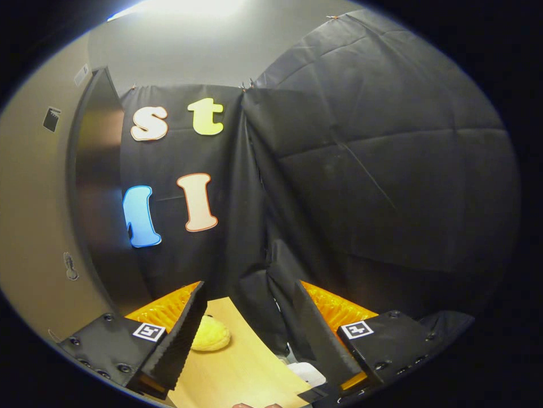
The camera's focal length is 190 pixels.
camera-to-pixel <366, 250> distance: 17 inches.
depth of pixel <364, 220>: 17 inches.
pixel <272, 86> camera depth: 26 inches.
camera depth of pixel <297, 163>: 24 inches.
nearest to cam (pixel <396, 219>|pixel <159, 210>): Pixel <396, 219>.
pixel <272, 86> distance from pixel <135, 93>: 27 inches.
distance between pixel <396, 219> and pixel <297, 163>: 15 inches.
